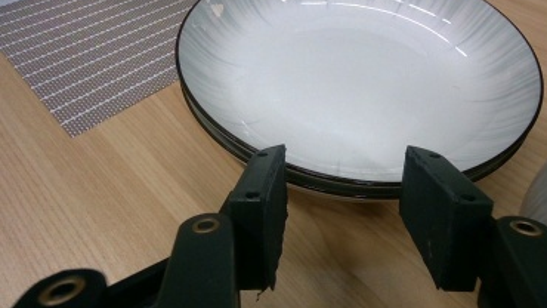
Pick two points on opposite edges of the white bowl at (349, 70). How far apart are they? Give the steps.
True span ~ 15.9 cm
Opposite edges: (184, 88), (541, 88)
Span in the image = 541 - 184 = 357 px
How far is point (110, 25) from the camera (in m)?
0.22
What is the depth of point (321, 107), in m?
0.17
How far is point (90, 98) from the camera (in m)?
0.18
